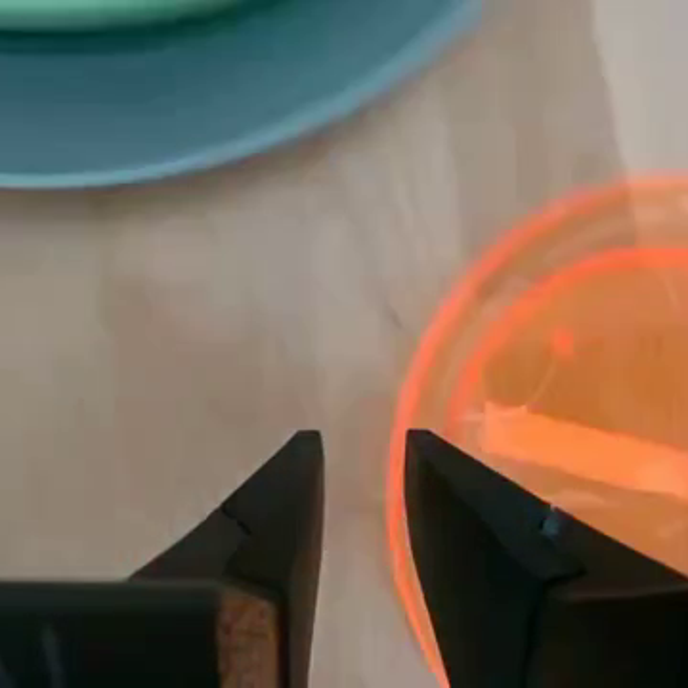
**Question:** Give me the side offset to the translucent orange plate near (643,421), measured from the fingertips. [cm]
**Answer:** 7.9cm right

**Question:** am I lined up on the light blue plate near (71,119) to within 5cm
**Answer:** no

**Question:** Tool tip moves 5.8cm along its heading. Still short of the light blue plate near (71,119) afterwards?
**Answer:** no

**Question:** What depth does the camera see the translucent orange plate near (643,421) at? [cm]
**Answer:** 16.1cm

